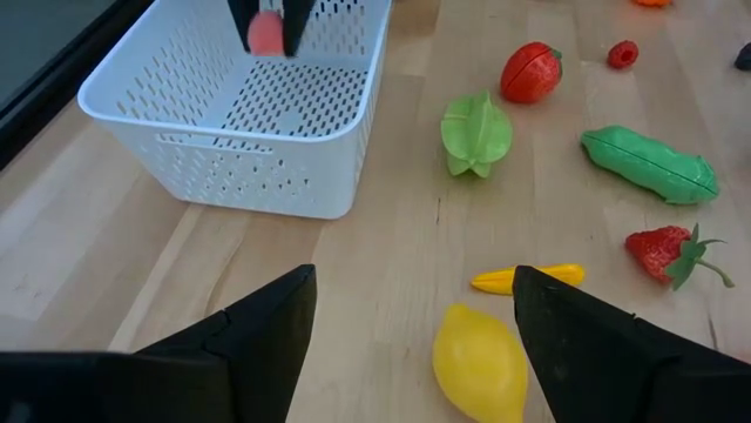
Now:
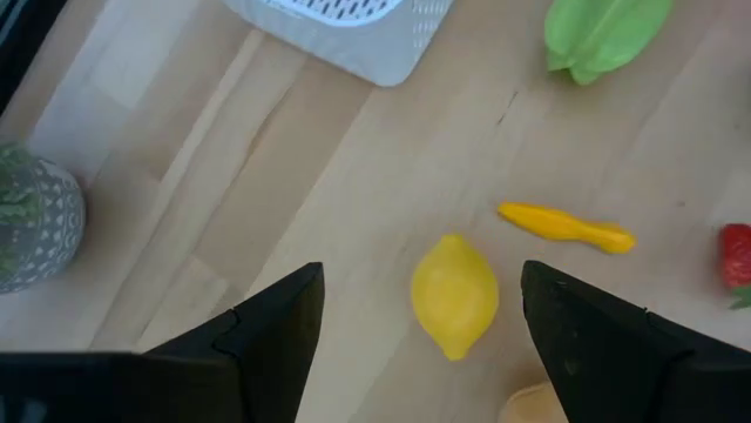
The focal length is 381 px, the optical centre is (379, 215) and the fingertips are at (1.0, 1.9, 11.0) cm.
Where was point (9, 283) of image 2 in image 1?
out of view
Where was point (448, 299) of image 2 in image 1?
[482, 363]
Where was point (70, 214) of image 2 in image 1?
out of view
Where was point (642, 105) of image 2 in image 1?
[525, 183]
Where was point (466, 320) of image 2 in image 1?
[507, 380]
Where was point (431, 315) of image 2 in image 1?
[474, 387]
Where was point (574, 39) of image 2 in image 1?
[468, 146]
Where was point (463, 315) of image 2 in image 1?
[503, 371]
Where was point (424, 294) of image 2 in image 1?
[456, 368]
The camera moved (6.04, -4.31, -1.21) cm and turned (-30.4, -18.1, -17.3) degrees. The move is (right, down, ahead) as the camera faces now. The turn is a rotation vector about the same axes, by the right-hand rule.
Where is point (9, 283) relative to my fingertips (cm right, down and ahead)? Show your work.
Match in image 1: out of view, so can't triangulate
Depth ≈ 22.2 cm
Right of the camera ≈ -21.8 cm
Down from the camera ≈ 4.0 cm
Offset = (right, down, depth) - fingertips = (-21.8, 4.0, 22.2) - (1.0, 1.9, 11.0) = (-22.8, 2.1, 11.2) cm
Would closing now pinch that exact spot? no
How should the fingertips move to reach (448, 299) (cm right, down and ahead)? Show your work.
Match in image 1: (482, 363)
Lens distortion: small
Corrected for the turn = (482, 363) rotated by (30.4, 18.1, 17.3) degrees = (591, 204)
Shift in x = 591 - 448 = 143 px
Pixels from centre = 591 - 379 = 212 px
Depth = (focal length × move right - pixels from centre × move ahead) / shift = (381 × 6.04 - 212 × (-1.21)) / 143 = (2301.24 - (-256.52)) / 143 = 2557.76 / 143 = 17.9 cm
Right of the camera = (x - centre x) × depth / focal length = (448 - 379) × 17.9 / 381 = 3.2 cm
Down from the camera = (y - centre y) × depth / focal length = (299 - 215) × 17.9 / 381 = 3.9 cm
Offset = (right, down, depth) - fingertips = (3.2, 3.9, 17.9) - (1.0, 1.9, 11.0) = (2.2, 2.0, 6.9) cm
Would closing now pinch that exact spot? no
